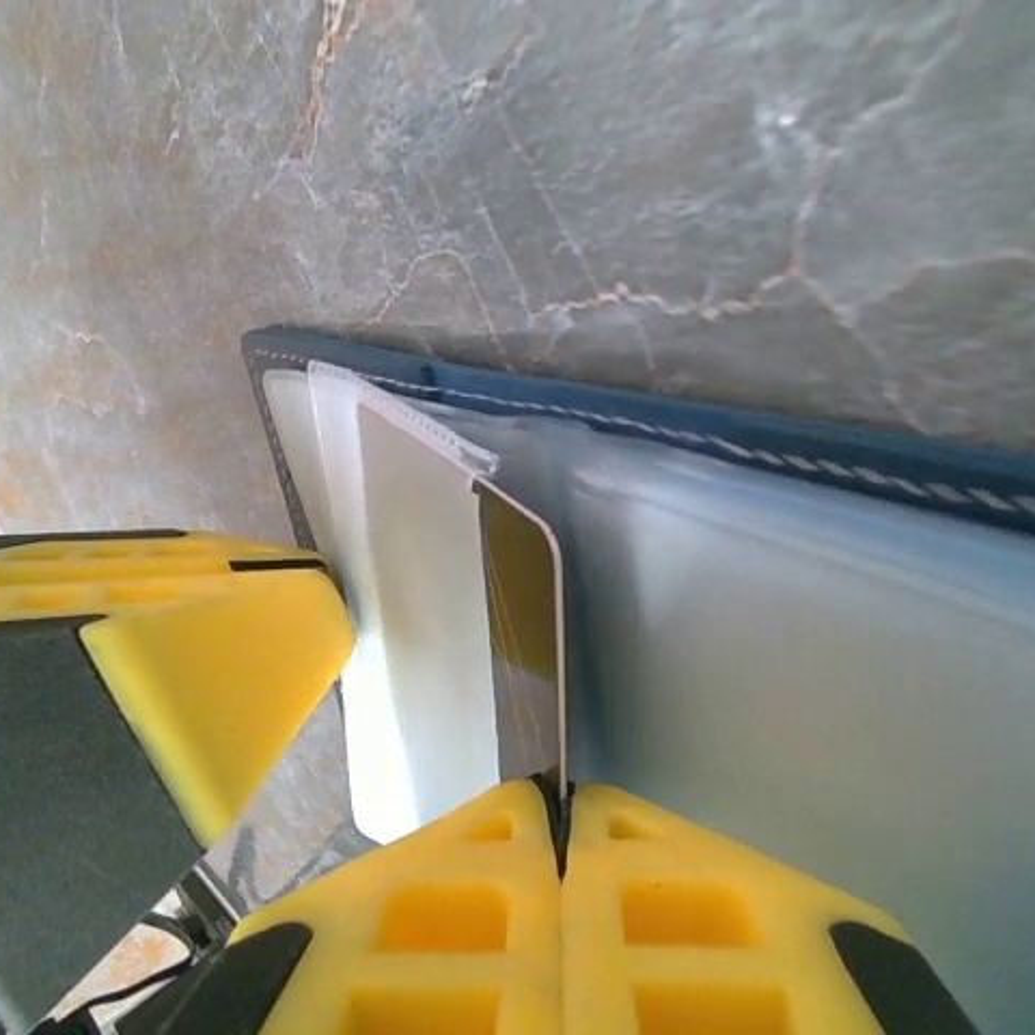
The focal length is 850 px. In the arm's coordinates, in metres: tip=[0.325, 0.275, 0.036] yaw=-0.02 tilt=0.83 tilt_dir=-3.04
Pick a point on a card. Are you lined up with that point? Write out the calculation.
Card: pixel (518, 647)
Going straight down, the gripper lands at: (610, 796)
Gap right in the image ~ -0.015 m
Gap up in the image ~ 0.014 m
Image right, in the arm's axes = (cos(yaw), sin(yaw)) = (cos(-0.02), sin(-0.02)) = (1.000, -0.020)
Image up, in the arm's axes = (-sin(yaw), cos(yaw)) = (0.020, 1.000)
Move = gap right * image right + gap up * image up = -0.015 * (1.000, -0.020) + 0.014 * (0.020, 1.000) = (-0.015, 0.014) m
Goal = tip + move = (0.325, 0.275) + (-0.015, 0.014) = (0.310, 0.289) m
Distance to move = sqrt((-0.015)**2 + 0.014**2) = 0.021 m
Lined up (within 0.02 m)? 0.021 >= 0.02, so no
